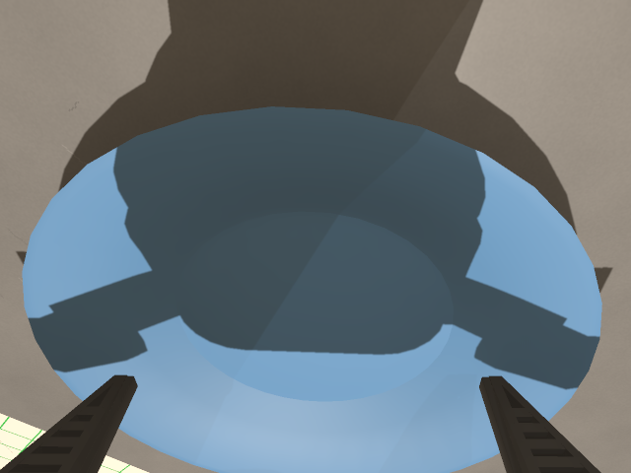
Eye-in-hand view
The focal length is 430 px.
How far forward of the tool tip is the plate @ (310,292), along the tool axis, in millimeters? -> 13 millimeters.
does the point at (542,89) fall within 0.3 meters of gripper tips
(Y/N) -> Y.
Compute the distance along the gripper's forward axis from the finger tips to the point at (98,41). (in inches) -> 0.6 inches.
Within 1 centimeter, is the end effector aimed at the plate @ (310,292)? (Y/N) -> N.
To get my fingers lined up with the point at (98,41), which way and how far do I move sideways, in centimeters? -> Left: 4.3 centimeters.
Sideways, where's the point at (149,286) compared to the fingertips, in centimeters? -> Left: 4.6 centimeters.
